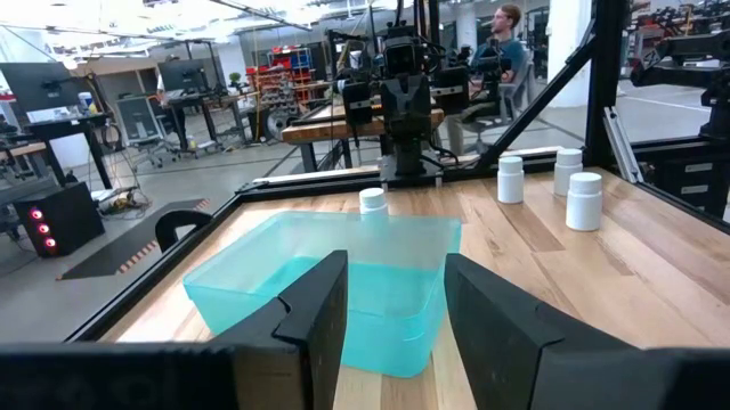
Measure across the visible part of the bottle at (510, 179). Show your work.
Physical size ≈ 7.7 cm
Edge pixels: (510, 156), (510, 203)
Size in the image = 203 - 156 = 47 px
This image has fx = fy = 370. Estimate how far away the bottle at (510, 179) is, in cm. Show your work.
Distance from the camera = focal length * physical size / size in the image = 370 * 7.7 / 47 = 60.6 cm
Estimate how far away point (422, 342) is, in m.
0.296
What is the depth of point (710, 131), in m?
0.681
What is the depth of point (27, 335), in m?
1.953
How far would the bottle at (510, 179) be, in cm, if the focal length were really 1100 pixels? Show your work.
Distance from the camera = focal length * physical size / size in the image = 1100 * 7.7 / 47 = 180.2 cm
